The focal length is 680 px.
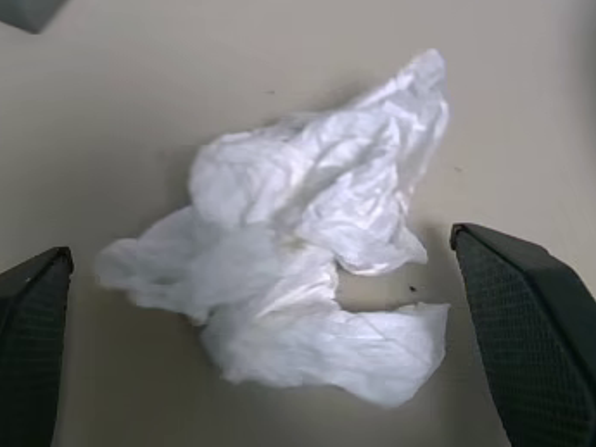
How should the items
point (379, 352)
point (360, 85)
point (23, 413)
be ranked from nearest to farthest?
1. point (23, 413)
2. point (379, 352)
3. point (360, 85)

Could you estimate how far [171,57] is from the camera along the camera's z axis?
0.14 m

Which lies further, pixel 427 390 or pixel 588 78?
pixel 588 78

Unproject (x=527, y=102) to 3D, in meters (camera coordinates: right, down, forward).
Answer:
(0.045, -0.024, 0.140)

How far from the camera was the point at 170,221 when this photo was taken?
12.0 cm

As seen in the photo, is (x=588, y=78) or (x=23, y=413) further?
(x=588, y=78)

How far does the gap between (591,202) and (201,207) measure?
0.231 ft

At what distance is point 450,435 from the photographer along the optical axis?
10.8 cm

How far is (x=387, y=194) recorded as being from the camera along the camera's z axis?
123 mm

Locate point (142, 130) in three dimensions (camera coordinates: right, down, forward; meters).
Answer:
(-0.031, -0.018, 0.131)

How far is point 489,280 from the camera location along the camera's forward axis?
0.11 meters

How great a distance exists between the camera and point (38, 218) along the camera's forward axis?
120 millimetres

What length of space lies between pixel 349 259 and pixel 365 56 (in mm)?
48

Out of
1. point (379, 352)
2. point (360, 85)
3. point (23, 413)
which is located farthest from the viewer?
point (360, 85)

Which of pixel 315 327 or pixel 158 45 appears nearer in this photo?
pixel 315 327

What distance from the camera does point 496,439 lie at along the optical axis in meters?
0.11

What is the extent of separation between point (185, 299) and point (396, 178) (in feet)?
0.14

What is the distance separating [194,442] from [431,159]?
67 mm

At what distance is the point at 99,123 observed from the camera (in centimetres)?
13.1

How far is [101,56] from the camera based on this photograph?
0.457ft

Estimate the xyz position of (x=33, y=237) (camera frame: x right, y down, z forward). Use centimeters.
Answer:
(-4.8, 0.3, 11.8)
